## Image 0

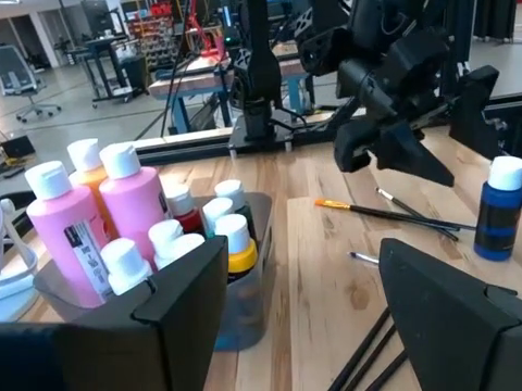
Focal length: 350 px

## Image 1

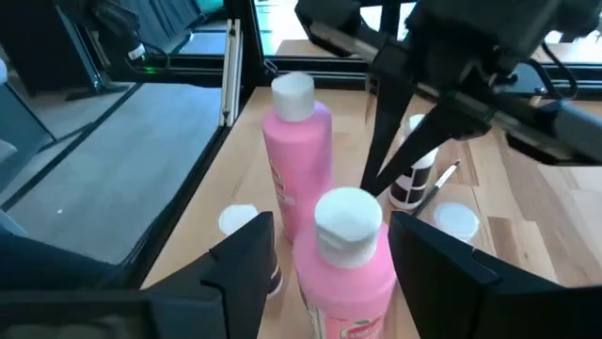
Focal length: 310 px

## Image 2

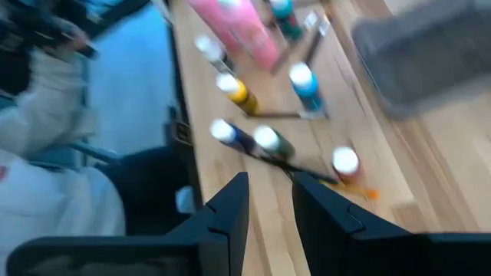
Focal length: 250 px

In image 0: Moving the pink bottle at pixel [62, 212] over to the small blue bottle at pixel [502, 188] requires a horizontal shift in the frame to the right.
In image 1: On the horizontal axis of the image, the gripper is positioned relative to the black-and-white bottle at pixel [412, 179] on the left.
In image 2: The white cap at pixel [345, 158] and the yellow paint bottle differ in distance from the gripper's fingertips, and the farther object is the yellow paint bottle.
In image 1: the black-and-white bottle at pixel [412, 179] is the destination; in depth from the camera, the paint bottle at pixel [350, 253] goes farther
